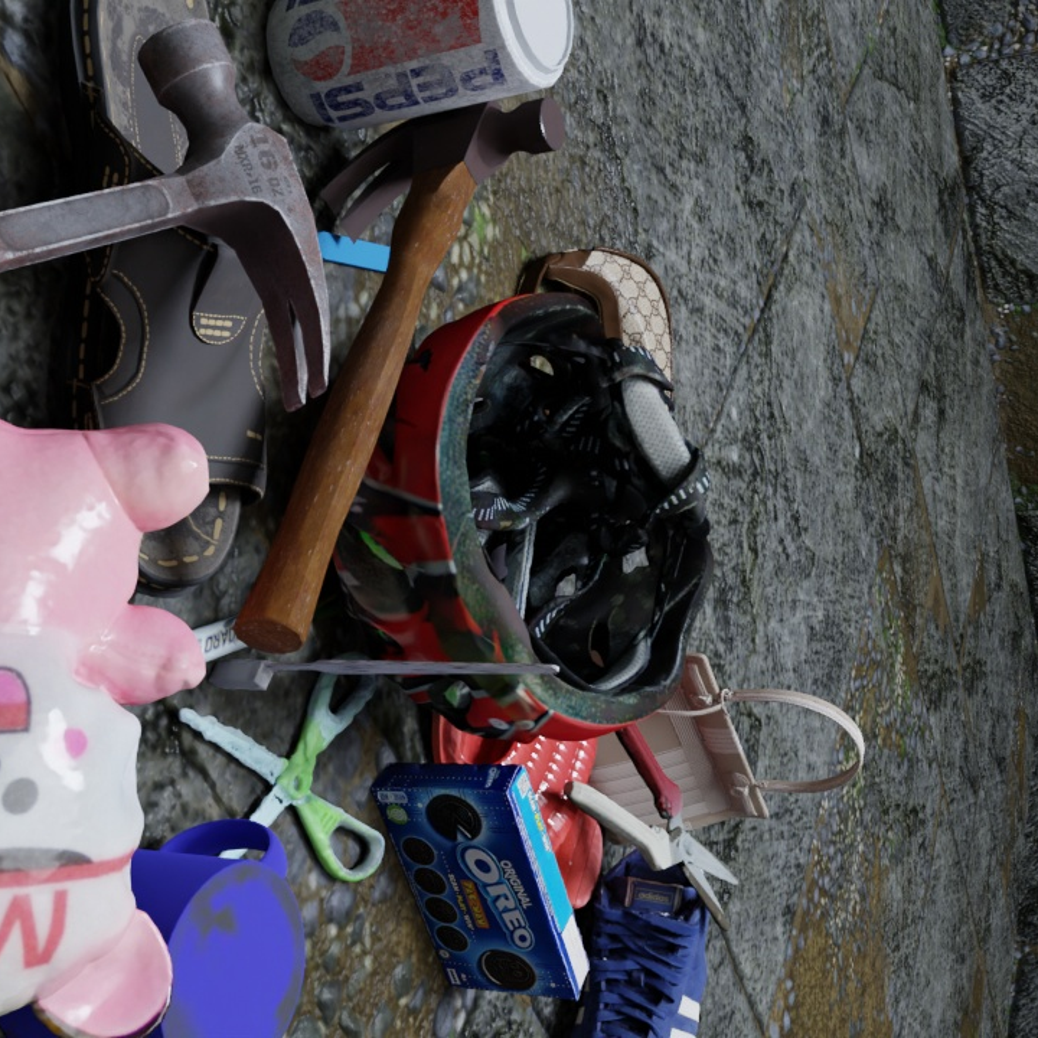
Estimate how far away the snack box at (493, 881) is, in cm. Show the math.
Opposite edges: (442, 763), (528, 994)
Physical size across the view ≈ 13.4 cm
Size in the image = √((528 − 442)² + (994 − 763)²) = 246 px
Focal length ≈ 1320 px
Distance from the camera = focal length × physical size ÷ size in the image = 1320 × 13.4 ÷ 246 = 71.9 cm
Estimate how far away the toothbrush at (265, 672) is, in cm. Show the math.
Opposite edges: (209, 674), (553, 674)
Physical size across the view ≈ 14.2 cm
Size in the image = 553 − 209 = 344 px
Distance from the camera = focal length × physical size ÷ size in the image = 1320 × 14.2 ÷ 344 = 54.5 cm
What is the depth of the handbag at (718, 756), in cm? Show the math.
Opposite edges: (596, 747), (864, 747)
Physical size across the view ≈ 17.7 cm
Size in the image = 864 − 596 = 268 px
Distance from the camera = focal length × physical size ÷ size in the image = 1320 × 17.7 ÷ 268 = 87.2 cm
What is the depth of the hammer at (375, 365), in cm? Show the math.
Opposite edges: (536, 99), (253, 648)
Physical size across the view ≈ 27.4 cm
Size in the image = √((536 − 253)² + (648 − 99)²) = 618 px
Distance from the camera = focal length × physical size ÷ size in the image = 1320 × 27.4 ÷ 618 = 58.5 cm
